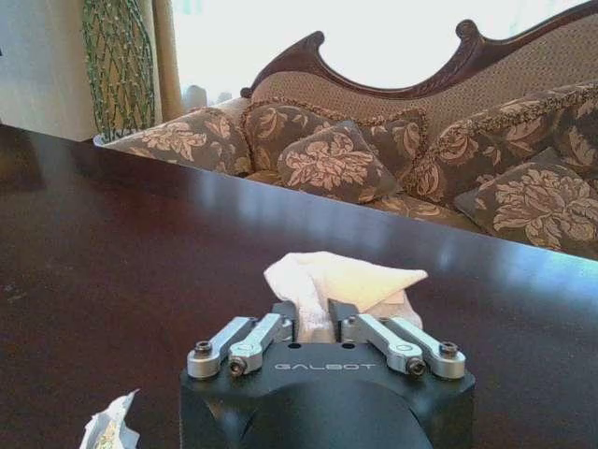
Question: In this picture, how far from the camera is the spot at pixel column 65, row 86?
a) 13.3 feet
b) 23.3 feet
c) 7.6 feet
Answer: c

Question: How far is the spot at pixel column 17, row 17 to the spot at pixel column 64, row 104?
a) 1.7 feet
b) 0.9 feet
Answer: a

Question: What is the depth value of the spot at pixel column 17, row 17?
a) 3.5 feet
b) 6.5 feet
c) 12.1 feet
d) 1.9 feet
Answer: b

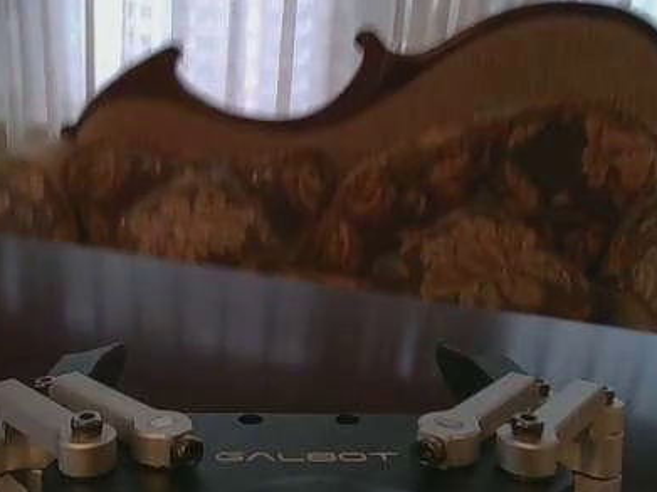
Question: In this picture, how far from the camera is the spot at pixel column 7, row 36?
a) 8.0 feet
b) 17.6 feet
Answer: a

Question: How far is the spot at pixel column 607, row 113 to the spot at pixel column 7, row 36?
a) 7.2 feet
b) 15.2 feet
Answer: a

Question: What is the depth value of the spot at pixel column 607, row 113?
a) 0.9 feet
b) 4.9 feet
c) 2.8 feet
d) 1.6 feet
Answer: b

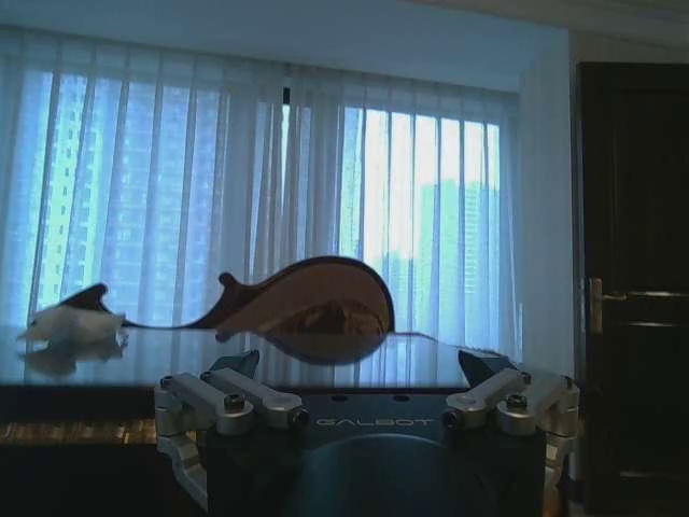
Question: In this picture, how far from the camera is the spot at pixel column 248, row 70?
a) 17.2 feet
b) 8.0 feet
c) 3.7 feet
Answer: b

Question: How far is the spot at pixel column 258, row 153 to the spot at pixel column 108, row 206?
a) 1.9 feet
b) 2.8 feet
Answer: b

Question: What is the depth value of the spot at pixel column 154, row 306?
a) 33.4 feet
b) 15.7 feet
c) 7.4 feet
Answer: c

